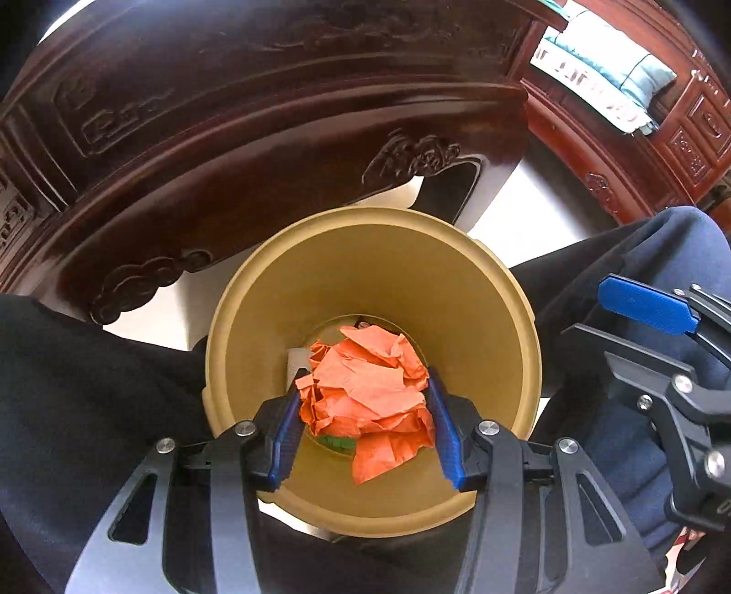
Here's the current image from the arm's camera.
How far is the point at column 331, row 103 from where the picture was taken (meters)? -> 0.167 m
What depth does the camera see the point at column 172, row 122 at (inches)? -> 4.6 in
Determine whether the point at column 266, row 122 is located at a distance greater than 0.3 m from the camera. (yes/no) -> no
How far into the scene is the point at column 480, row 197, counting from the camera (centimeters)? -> 39.5 cm
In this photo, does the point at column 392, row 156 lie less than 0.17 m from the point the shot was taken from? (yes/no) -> no
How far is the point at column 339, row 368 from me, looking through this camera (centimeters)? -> 9.8 cm
